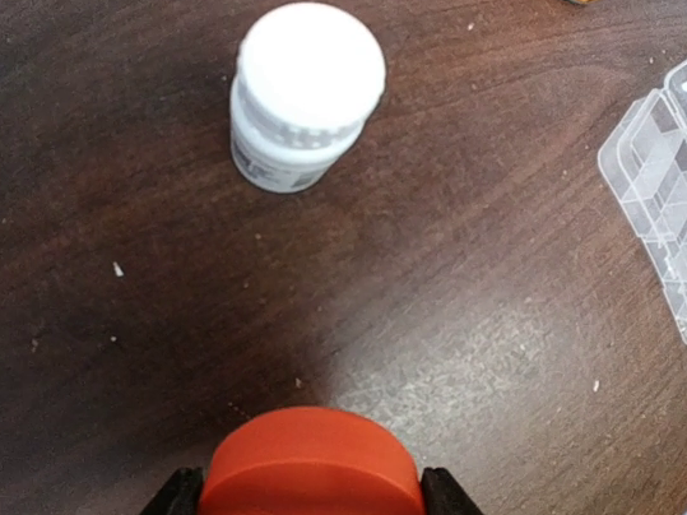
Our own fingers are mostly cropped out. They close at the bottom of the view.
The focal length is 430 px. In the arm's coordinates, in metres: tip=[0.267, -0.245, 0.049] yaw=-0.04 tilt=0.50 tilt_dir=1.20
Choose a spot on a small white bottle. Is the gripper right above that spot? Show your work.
Small white bottle: at (310, 79)
Spot straight below the gripper: (310, 494)
Offset right in the image ≈ -0.004 m
Offset up in the image ≈ 0.089 m
Image right, in the arm's axes = (cos(yaw), sin(yaw)) = (cos(-0.04), sin(-0.04)) = (0.999, -0.040)
Image up, in the arm's axes = (-sin(yaw), cos(yaw)) = (0.040, 0.999)
Move = offset right × image right + offset up × image up = -0.004 × (0.999, -0.040) + 0.089 × (0.040, 0.999) = (0.000, 0.089) m
New position = tip + move = (0.267, -0.245) + (0.000, 0.089) = (0.267, -0.156) m
Distance to move = √(0.000² + 0.089²) = 0.089 m
Lined up (within 0.02 m)? 0.089 ≥ 0.02, so no
